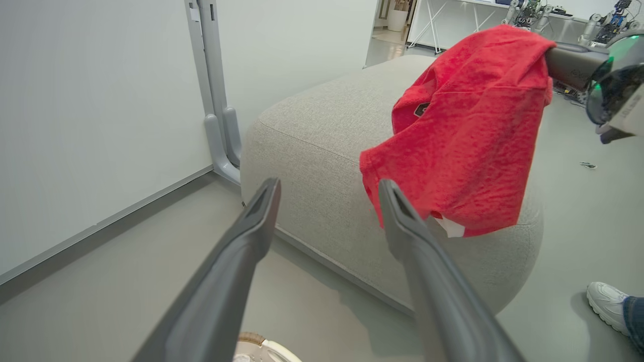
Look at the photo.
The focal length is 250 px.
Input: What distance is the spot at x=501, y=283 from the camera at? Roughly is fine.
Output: Roughly 34 centimetres.
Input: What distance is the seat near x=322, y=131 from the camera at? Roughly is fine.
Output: Roughly 44 centimetres.
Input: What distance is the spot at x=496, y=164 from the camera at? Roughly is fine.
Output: Roughly 20 centimetres.
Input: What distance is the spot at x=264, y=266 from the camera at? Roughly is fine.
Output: Roughly 58 centimetres.
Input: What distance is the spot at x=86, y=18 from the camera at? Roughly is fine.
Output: Roughly 40 centimetres.
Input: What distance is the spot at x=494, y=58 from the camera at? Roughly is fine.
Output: Roughly 19 centimetres.
